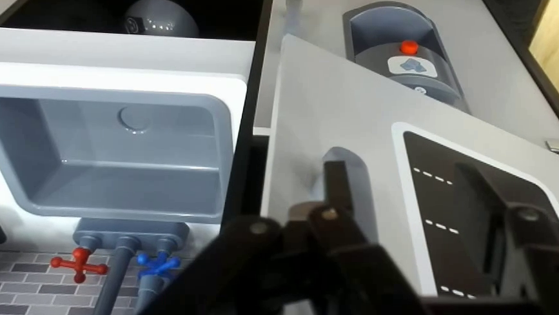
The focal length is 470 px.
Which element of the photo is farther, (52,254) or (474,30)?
(52,254)

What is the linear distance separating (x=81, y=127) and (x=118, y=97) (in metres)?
0.162

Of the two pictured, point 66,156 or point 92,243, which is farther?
point 66,156

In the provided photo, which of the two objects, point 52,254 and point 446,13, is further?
point 52,254

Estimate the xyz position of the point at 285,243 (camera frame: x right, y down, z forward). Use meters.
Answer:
(0.002, 0.022, 0.123)

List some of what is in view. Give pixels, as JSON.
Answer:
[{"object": "grey handle", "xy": [363, 186]}, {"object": "black board", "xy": [435, 201]}, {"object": "drawer", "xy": [358, 108]}]

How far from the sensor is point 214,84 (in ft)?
1.465

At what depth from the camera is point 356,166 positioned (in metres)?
0.237

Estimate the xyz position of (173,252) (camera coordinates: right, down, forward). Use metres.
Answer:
(-0.129, 0.116, 0.601)

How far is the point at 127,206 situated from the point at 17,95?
0.171 meters

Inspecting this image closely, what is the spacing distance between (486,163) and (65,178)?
1.640 feet

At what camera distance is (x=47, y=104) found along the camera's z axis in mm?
569

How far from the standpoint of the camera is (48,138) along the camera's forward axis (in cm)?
59.4

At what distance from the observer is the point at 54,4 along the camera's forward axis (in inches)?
25.75

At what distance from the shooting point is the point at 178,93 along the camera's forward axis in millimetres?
449

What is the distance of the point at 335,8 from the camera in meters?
0.571

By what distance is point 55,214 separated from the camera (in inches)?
22.94

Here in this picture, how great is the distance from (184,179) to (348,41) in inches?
10.36
